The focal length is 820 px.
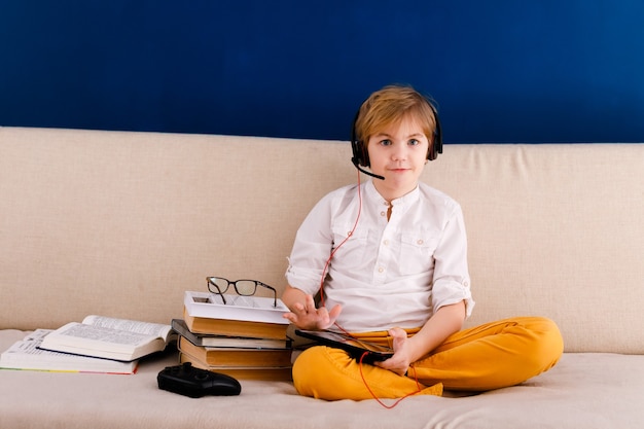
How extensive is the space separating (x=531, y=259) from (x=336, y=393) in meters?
0.82

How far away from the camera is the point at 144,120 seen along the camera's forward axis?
288cm

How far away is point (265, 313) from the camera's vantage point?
1915mm

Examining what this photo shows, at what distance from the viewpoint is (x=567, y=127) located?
2756mm

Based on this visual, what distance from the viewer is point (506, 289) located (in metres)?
2.27

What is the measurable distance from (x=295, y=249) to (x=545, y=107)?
1.07 meters

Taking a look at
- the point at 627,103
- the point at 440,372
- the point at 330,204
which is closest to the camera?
the point at 440,372

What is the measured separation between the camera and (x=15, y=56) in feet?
9.55

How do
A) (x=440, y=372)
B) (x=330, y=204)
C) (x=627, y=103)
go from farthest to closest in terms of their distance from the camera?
(x=627, y=103)
(x=330, y=204)
(x=440, y=372)

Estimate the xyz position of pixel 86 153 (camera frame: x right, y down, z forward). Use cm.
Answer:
(-70, -18, 243)

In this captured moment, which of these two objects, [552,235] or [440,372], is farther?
[552,235]

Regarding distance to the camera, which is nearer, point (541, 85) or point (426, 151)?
point (426, 151)

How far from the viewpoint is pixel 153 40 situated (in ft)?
9.35

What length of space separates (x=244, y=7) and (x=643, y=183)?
1417 millimetres

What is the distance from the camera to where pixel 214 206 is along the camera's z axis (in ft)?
7.82

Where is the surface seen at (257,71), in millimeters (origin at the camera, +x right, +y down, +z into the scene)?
(-221, -493, 2818)

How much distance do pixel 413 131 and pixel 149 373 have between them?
2.92 feet

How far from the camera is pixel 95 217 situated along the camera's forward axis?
2.38 metres

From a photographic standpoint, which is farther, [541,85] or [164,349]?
[541,85]

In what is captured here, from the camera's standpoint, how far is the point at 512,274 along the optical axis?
7.49 ft

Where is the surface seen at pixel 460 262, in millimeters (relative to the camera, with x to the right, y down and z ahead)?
(356, 125, 2107)

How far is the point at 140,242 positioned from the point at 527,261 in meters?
1.10

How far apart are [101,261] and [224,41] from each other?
918mm
